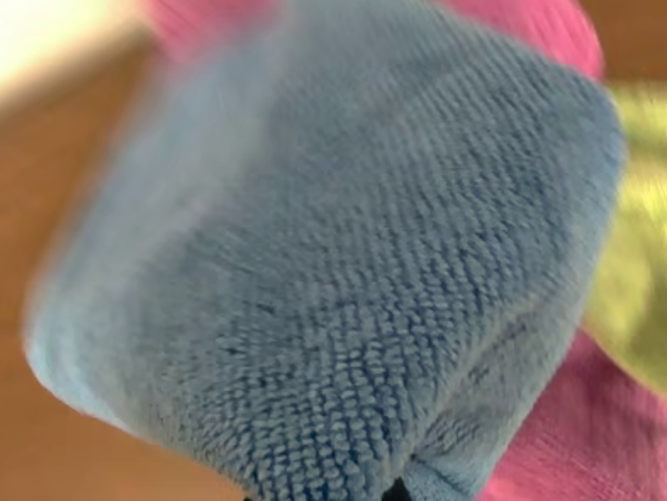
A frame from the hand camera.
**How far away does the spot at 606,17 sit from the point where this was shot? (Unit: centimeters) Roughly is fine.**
Around 32 cm.

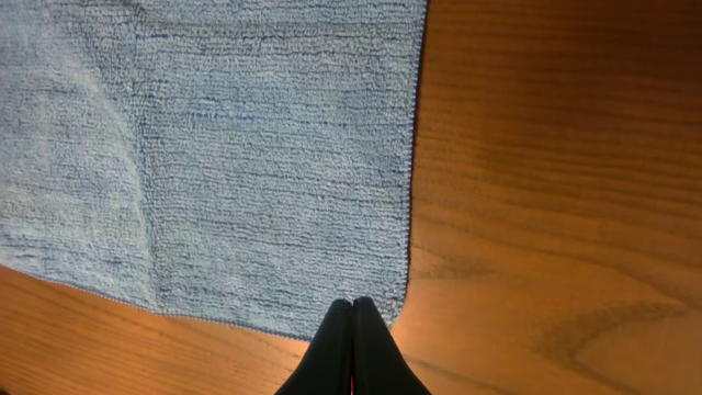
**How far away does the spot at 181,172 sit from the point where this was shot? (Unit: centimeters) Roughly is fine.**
Around 20 cm.

